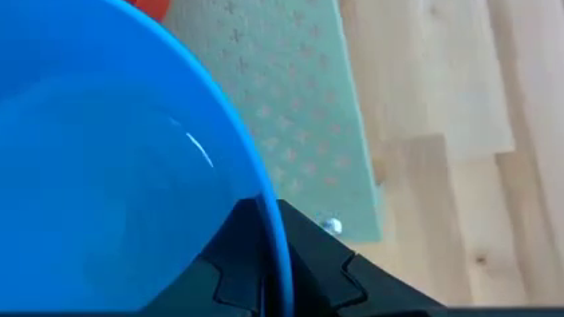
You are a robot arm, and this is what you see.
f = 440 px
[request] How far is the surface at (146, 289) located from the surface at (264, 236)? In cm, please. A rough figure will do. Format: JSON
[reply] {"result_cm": 7}
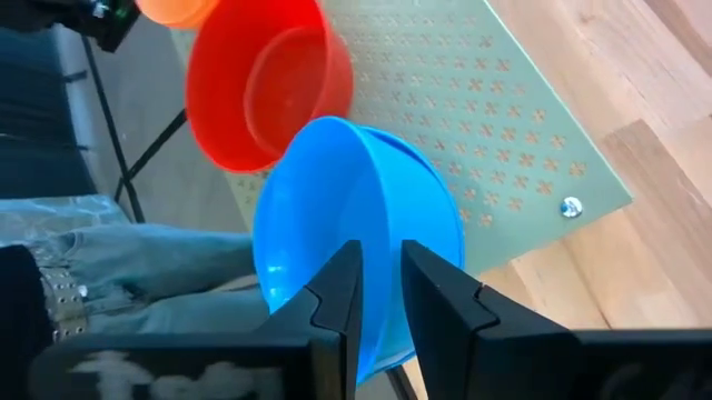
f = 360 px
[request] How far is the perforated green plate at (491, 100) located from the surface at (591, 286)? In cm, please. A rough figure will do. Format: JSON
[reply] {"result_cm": 19}
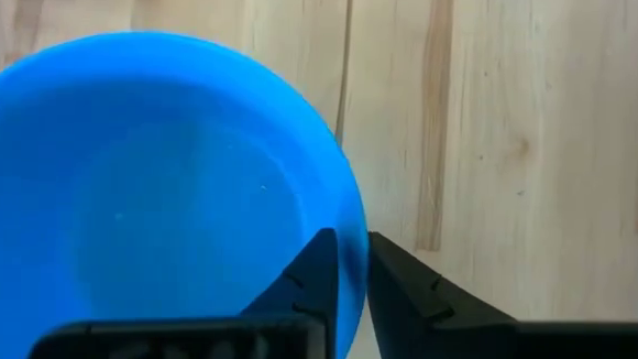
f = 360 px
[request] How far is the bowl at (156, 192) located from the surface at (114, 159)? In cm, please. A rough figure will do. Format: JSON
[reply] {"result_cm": 2}
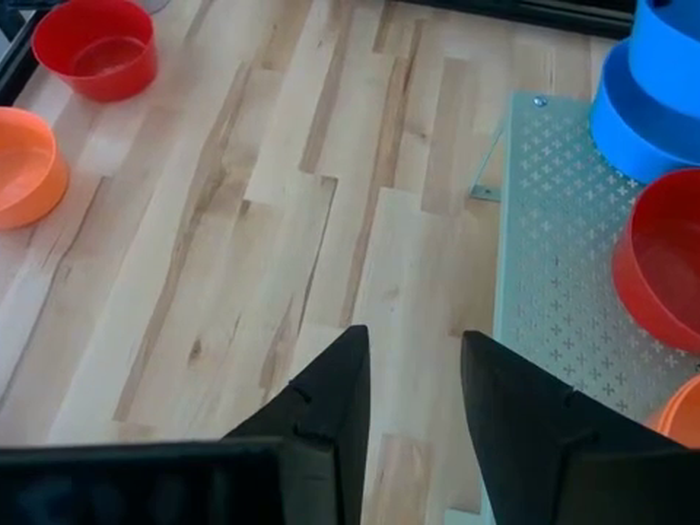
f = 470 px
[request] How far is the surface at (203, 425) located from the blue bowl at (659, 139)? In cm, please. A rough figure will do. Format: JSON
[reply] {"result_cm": 40}
